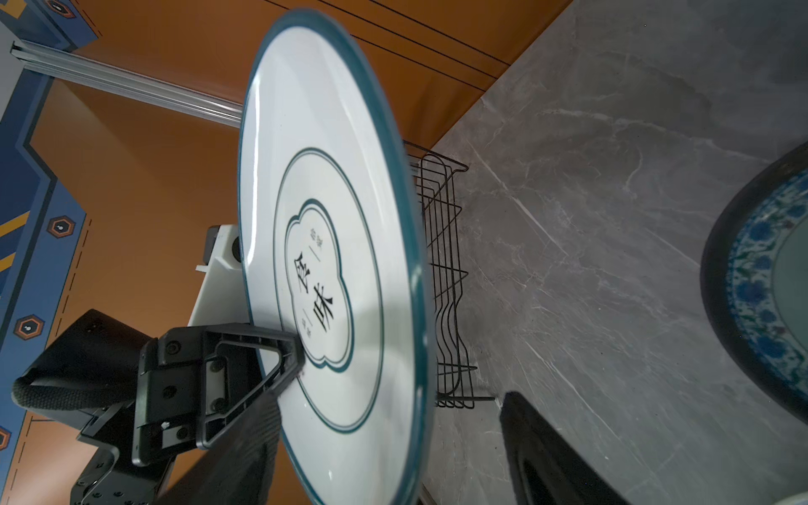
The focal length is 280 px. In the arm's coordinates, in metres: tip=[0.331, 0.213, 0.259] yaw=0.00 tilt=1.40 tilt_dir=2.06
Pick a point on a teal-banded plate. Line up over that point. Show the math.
Teal-banded plate: at (329, 216)
Going straight down, the gripper lands at: (391, 406)
Error right in the picture ≈ 0.010 m (as if seen from straight overhead; perspective puts the point's pixel left of the landing spot)
Error up in the picture ≈ 0.061 m
Picture right, in the arm's axes = (cos(yaw), sin(yaw)) = (cos(0.00), sin(0.00)) = (1.000, 0.000)
Picture up, in the arm's axes = (-sin(yaw), cos(yaw)) = (0.000, 1.000)
Move = error right × picture right + error up × picture up = 0.010 × (1.000, 0.000) + 0.061 × (0.000, 1.000) = (0.010, 0.061) m
New position = tip + move = (0.331, 0.213) + (0.010, 0.061) = (0.341, 0.274) m
Distance to move = √(0.010² + 0.061²) = 0.062 m
Lined up before the move (within 0.02 m)? 0.062 ≥ 0.02, so no
